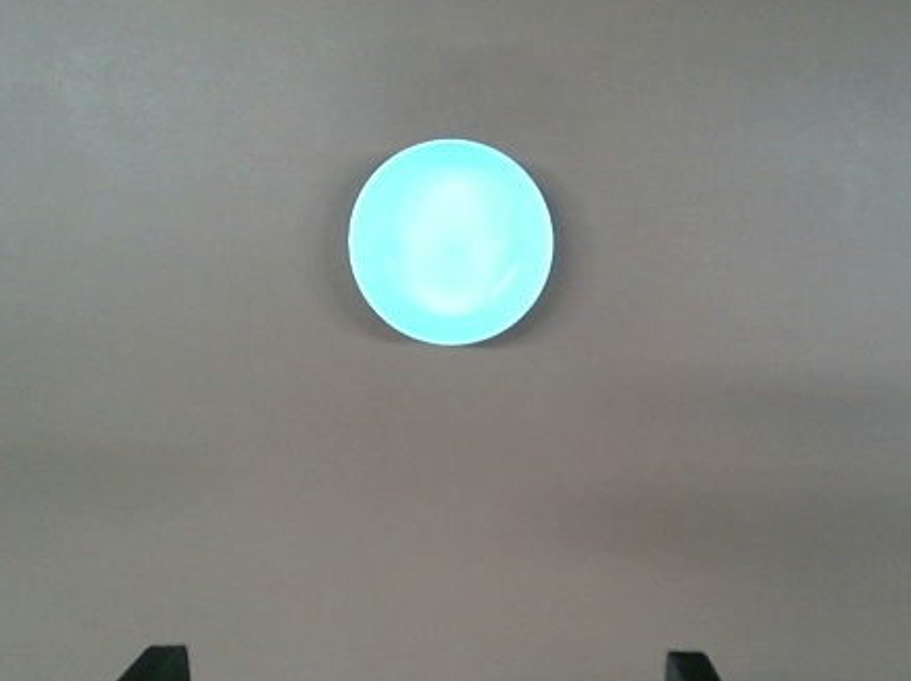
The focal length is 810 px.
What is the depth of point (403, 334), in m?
0.526
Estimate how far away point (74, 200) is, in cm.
50.7
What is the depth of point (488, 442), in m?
0.541
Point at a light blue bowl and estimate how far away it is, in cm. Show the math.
Location: (449, 225)
Opposite edges: (450, 140), (450, 344)
Size in pixels = 344 - 140 = 204 px
Physical size ≈ 12.2 cm
Depth = focal length * physical size / size in pixels = 810 * 12.2 / 204 = 48.4 cm
